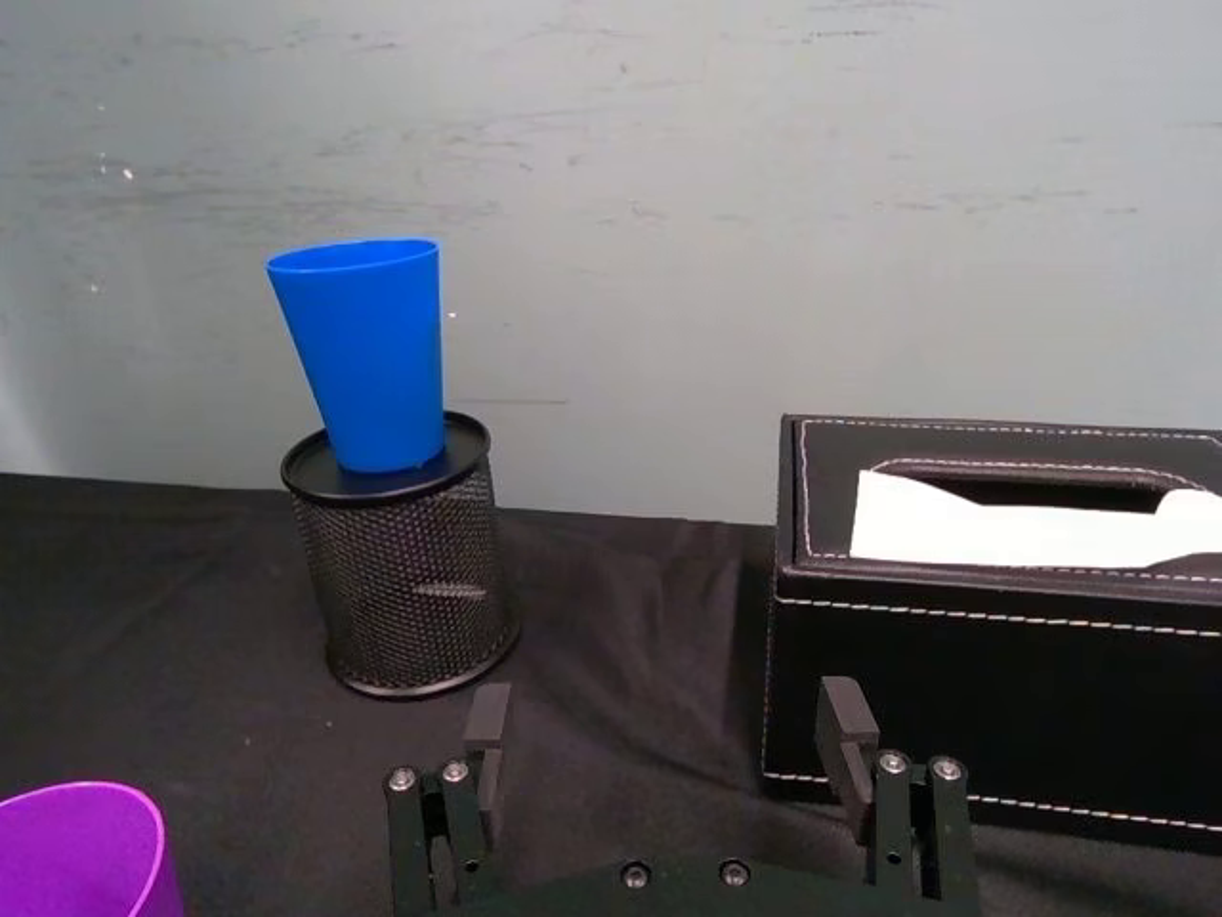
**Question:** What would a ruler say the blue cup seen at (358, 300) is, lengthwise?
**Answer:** Approx. 9.3 cm

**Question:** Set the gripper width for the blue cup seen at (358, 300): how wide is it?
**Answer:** Approx. 5.1 cm

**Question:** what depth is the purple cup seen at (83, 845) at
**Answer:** Approx. 18.1 cm

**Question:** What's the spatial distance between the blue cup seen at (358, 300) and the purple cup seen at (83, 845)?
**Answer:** Approx. 17.1 cm

